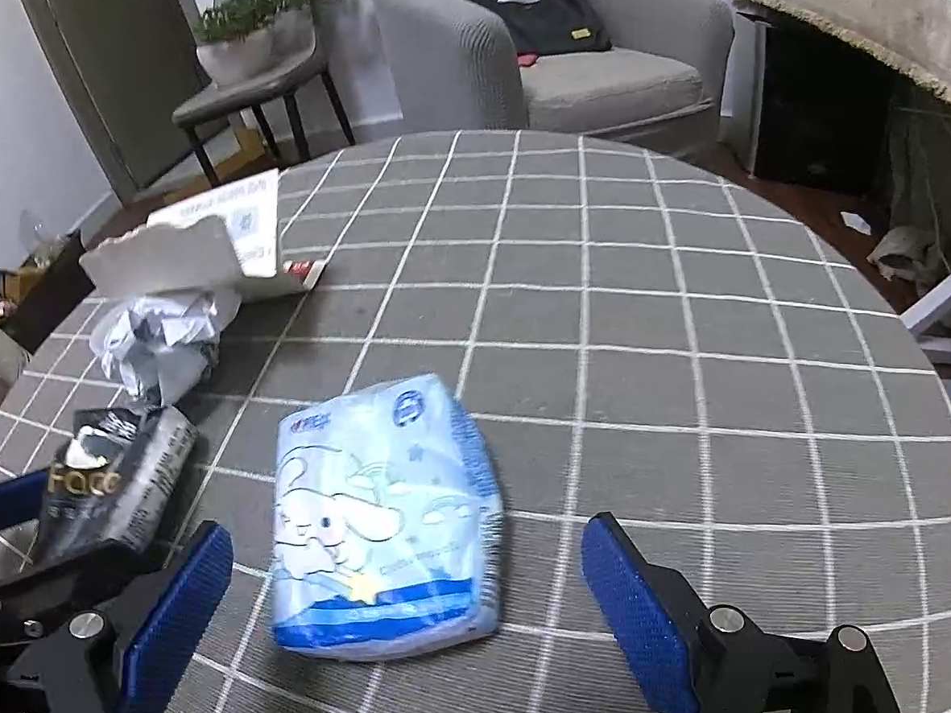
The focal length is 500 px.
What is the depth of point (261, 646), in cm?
12.3
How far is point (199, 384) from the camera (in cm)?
20.1
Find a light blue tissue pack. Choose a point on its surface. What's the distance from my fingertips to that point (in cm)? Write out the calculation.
Where the fingertips would meet: at (409, 519), depth: about 12.9 cm
Light blue tissue pack: at (386, 522), depth: about 12.3 cm
Ahead = object depth - fingertip depth = 12.3 - 12.9 = -0.6 cm
Right of the fingertips: about -0.6 cm
Down from the fingertips: about -0.1 cm
Distance = sqrt(ahead^2 + right^2 + down^2) = sqrt((-0.6)^2 + (-0.6)^2 + (-0.1)^2) = 0.9 cm
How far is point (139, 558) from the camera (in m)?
0.13
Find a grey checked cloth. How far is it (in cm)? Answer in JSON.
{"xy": [655, 348], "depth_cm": 15.8}
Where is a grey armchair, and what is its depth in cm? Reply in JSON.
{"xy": [655, 90], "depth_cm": 77.2}
